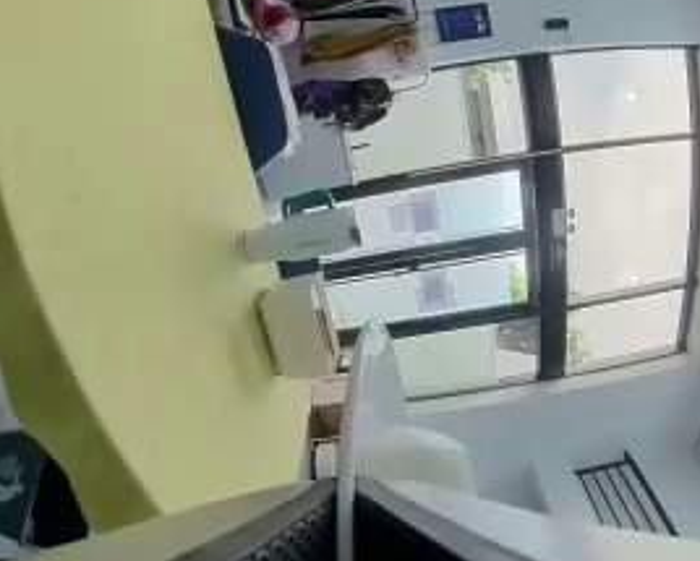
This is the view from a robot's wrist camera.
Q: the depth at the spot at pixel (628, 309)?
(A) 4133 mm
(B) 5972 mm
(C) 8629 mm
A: (A)
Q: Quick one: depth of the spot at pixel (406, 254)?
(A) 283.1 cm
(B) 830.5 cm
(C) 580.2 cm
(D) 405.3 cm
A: (D)
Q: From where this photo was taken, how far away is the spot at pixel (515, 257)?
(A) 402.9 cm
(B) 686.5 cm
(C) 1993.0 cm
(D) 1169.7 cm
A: (A)
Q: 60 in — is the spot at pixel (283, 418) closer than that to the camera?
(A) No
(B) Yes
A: (B)
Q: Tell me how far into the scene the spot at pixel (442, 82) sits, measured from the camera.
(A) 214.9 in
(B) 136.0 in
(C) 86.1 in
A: (B)
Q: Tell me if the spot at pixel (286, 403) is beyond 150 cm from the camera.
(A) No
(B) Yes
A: (A)
